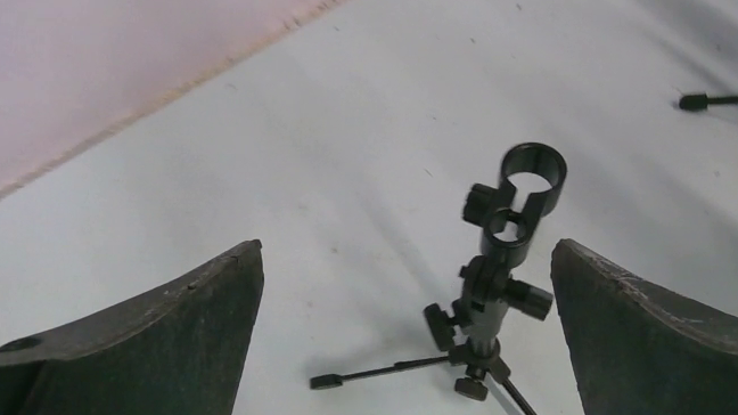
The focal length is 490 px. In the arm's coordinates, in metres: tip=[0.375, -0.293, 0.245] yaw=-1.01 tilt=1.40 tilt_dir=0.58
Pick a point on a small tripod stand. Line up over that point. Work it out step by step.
Small tripod stand: at (494, 292)
Going straight down, the gripper lands at: (431, 327)
Offset right in the picture ~ 0.027 m
Offset up in the picture ~ 0.002 m
Picture right, in the arm's axes = (cos(yaw), sin(yaw)) = (cos(-1.01), sin(-1.01)) = (0.532, -0.847)
Picture up, in the arm's axes = (-sin(yaw), cos(yaw)) = (0.847, 0.532)
Move = offset right * picture right + offset up * picture up = 0.027 * (0.532, -0.847) + 0.002 * (0.847, 0.532) = (0.016, -0.022) m
New position = tip + move = (0.375, -0.293) + (0.016, -0.022) = (0.391, -0.315) m
Distance to move = sqrt(0.016**2 + (-0.022)**2) = 0.027 m
Lined up already (within 0.02 m)? 0.027 >= 0.02, so no
